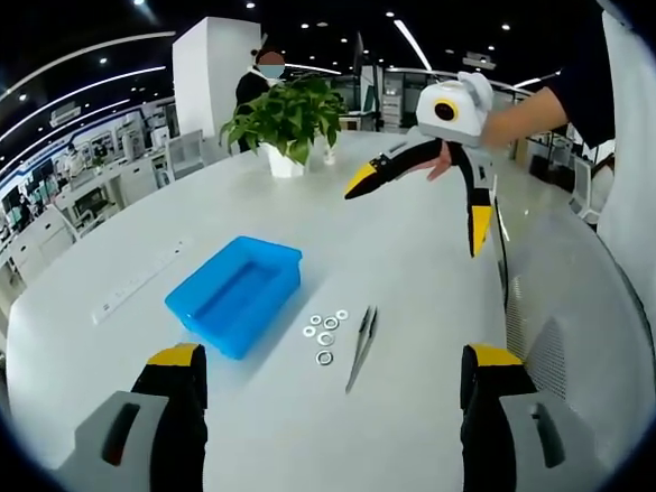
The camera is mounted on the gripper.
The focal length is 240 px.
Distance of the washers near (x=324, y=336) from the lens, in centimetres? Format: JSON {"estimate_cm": 26.6}
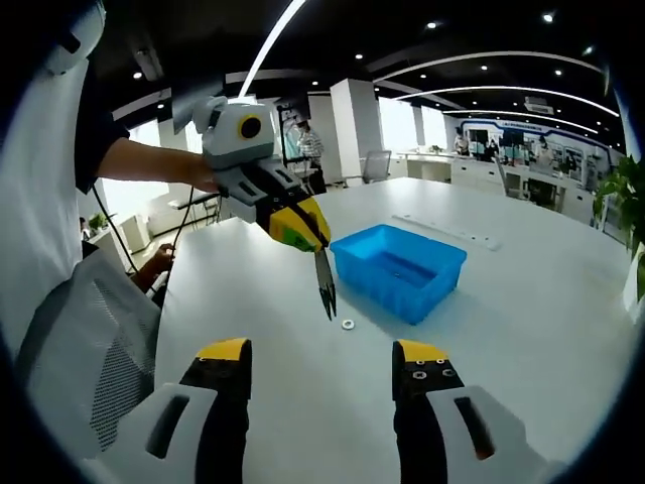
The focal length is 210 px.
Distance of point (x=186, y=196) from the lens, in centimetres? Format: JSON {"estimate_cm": 359.7}
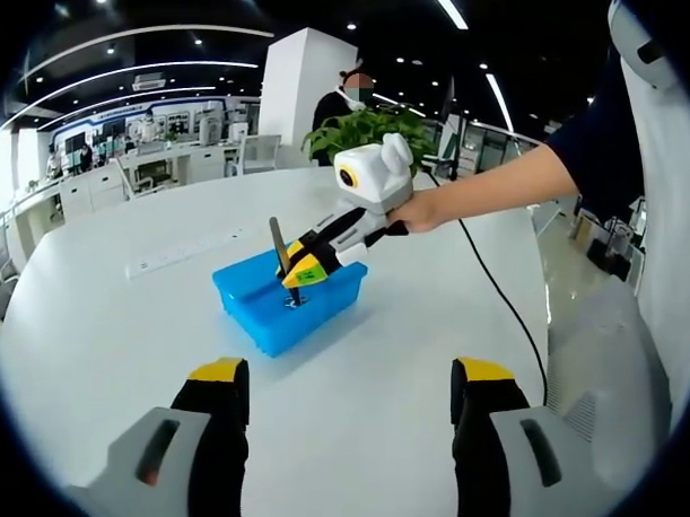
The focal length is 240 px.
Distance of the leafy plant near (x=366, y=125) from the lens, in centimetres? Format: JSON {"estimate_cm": 62.3}
